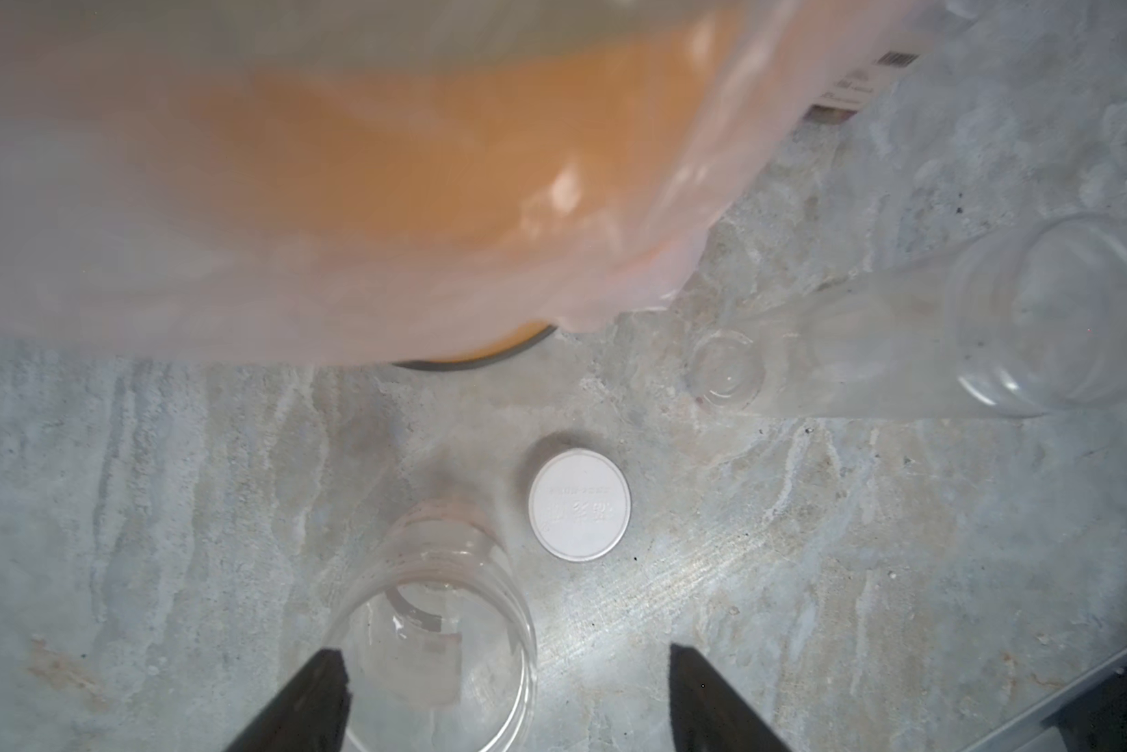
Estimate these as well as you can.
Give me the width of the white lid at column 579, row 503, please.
6.3 cm

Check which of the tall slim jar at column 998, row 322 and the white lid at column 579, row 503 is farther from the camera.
The white lid

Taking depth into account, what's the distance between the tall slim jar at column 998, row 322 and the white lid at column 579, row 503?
19.2 cm

